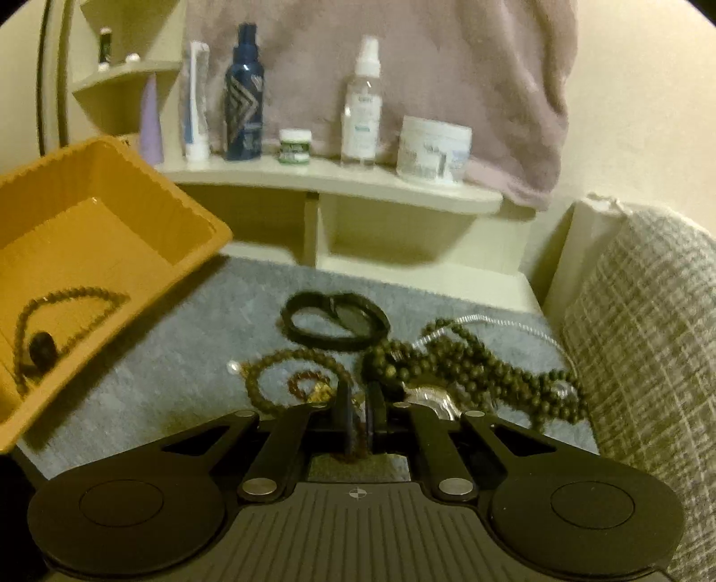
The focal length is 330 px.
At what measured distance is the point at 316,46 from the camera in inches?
10.12

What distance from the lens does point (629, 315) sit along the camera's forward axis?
18.3cm

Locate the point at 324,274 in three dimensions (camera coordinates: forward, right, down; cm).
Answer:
(31.1, -3.0, -3.3)

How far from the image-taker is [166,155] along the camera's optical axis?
342 millimetres

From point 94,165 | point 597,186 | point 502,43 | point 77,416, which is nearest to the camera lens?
point 77,416

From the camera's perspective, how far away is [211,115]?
1.002ft

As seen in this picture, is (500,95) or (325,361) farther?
(500,95)

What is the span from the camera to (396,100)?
279 mm

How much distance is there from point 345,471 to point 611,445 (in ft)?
0.571

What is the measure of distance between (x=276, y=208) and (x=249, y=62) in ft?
0.585

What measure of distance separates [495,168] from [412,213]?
107mm

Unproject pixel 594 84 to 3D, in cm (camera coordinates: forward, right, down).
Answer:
(24.4, 27.5, -25.9)

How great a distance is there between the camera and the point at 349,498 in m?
0.054

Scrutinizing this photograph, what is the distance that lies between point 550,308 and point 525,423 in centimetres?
24.9

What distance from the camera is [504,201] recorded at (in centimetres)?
32.6

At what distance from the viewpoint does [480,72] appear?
24.5 cm

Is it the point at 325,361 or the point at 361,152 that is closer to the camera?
the point at 325,361

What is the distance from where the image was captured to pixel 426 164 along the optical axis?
257 mm

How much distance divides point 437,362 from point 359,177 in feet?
0.552

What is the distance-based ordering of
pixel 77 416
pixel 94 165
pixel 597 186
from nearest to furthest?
pixel 77 416, pixel 94 165, pixel 597 186

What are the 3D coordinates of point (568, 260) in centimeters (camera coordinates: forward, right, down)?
(34.7, 25.9, -6.0)

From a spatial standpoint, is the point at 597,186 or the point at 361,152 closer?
the point at 361,152

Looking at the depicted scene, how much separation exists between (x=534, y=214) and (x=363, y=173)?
0.652 ft
